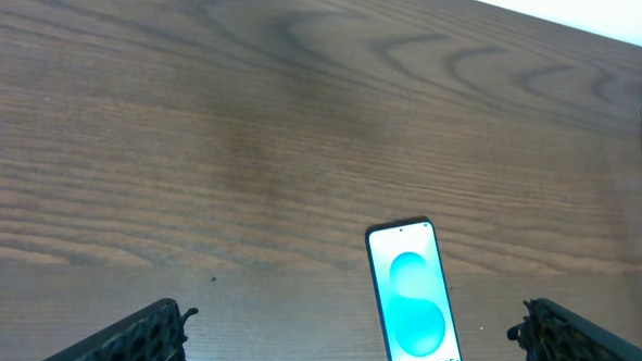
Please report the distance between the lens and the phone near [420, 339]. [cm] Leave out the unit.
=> 34.3
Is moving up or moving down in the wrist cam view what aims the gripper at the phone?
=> down
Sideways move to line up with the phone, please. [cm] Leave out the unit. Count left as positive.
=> -6.9
